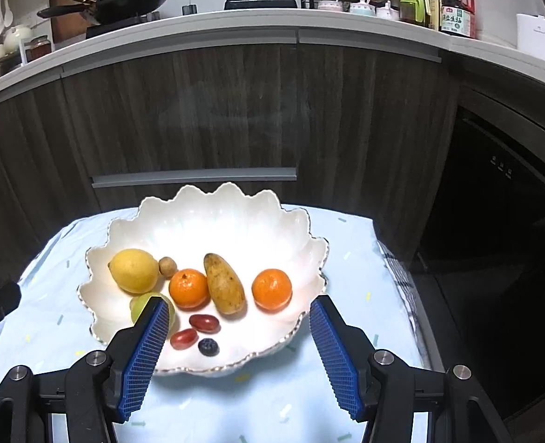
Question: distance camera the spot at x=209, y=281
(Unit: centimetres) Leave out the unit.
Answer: 29.7

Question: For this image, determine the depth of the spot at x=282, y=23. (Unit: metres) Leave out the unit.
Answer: 0.475

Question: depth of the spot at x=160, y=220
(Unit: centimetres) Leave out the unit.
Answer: 38.8

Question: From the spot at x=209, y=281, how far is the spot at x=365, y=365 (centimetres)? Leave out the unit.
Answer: 24.2

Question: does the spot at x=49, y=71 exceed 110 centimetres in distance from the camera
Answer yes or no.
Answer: no

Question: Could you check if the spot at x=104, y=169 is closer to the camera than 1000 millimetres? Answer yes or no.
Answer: yes

